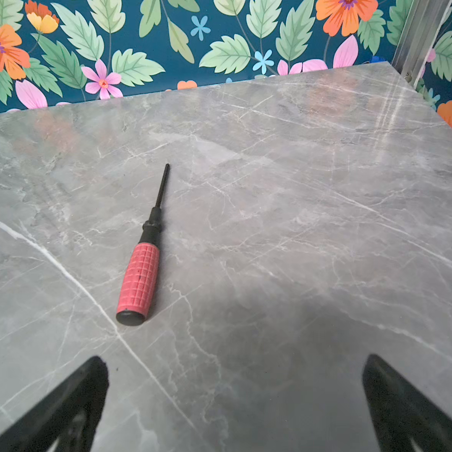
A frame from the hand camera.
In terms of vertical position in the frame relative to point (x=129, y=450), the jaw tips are further up.
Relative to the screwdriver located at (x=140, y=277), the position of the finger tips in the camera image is lower.
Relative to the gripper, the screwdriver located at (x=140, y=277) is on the left.
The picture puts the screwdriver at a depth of 18 cm.
